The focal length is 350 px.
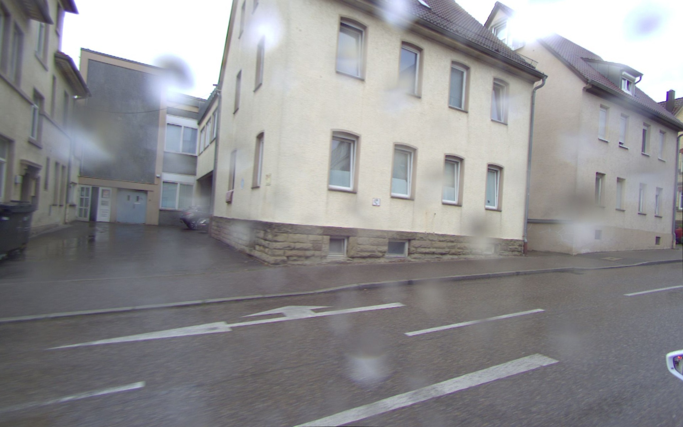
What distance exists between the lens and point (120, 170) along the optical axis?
73.2ft

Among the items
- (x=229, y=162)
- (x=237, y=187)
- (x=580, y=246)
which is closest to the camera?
(x=237, y=187)

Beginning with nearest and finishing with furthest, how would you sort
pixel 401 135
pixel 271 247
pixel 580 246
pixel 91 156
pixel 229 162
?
pixel 271 247 < pixel 401 135 < pixel 229 162 < pixel 580 246 < pixel 91 156

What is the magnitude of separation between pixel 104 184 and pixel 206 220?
10103 millimetres

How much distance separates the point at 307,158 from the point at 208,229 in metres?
9.77

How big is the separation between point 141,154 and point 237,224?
603 inches

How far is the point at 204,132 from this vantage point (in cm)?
2170

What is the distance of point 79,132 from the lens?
21.2m

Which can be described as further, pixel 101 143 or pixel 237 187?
pixel 101 143

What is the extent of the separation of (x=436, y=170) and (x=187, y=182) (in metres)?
19.0

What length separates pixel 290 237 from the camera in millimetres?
9000

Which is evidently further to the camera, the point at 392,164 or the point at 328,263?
the point at 392,164

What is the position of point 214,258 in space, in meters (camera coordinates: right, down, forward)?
(-3.51, 1.10, 9.50)

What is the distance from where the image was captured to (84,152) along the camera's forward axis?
21468 millimetres

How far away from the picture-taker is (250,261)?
30.0ft

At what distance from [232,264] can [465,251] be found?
785 centimetres

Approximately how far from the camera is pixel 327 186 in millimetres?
9534

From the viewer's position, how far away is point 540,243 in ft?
53.8

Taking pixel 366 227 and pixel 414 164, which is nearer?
pixel 366 227

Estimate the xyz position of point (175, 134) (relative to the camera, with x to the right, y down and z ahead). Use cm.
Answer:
(-1153, -536, 2402)

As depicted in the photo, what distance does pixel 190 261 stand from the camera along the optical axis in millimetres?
8890

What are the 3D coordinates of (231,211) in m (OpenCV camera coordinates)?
(-4.10, -0.15, 12.79)

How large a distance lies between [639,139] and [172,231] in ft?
94.0
